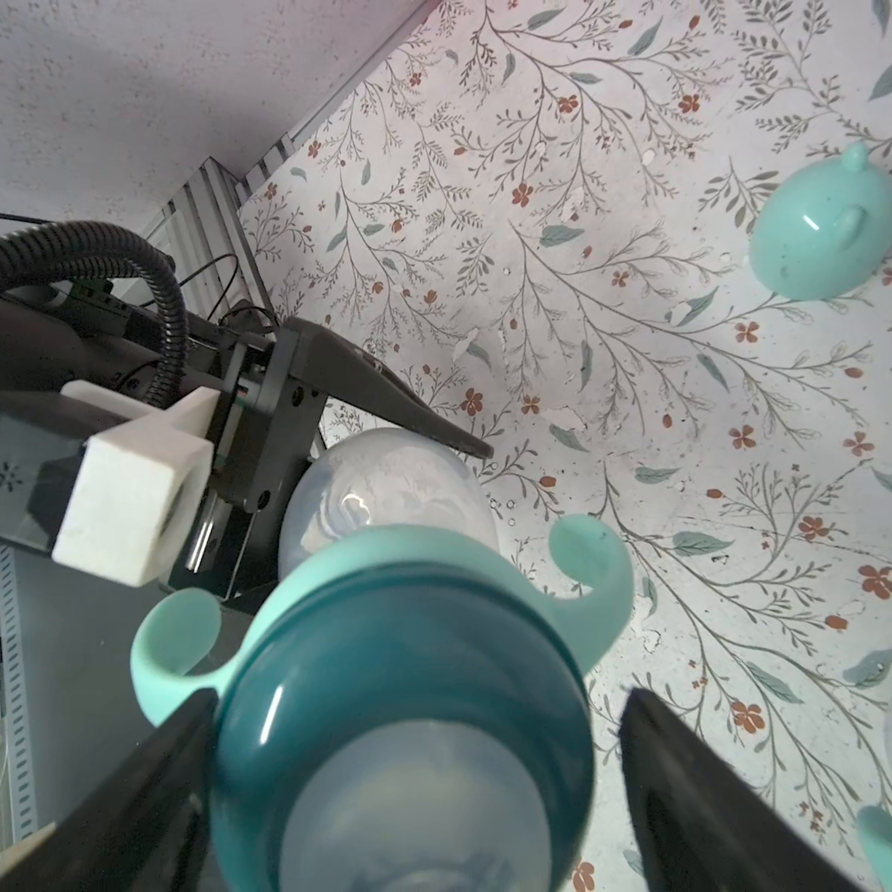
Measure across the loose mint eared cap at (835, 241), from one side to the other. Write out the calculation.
True span ~ 6.8 cm
Edge pixels: (784, 180), (867, 279)
Apparent span = sqrt((867 - 784)**2 + (279 - 180)**2) = 129 px
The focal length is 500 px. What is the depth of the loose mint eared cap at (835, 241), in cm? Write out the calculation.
Distance = focal length * true span / apparent span = 500 * 6.8 / 129 = 26.4 cm
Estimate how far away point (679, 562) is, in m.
0.303
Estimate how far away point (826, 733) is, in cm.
25.9
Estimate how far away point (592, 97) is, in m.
0.391
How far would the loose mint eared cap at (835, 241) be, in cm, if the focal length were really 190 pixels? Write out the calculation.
Distance = focal length * true span / apparent span = 190 * 6.8 / 129 = 10.0 cm
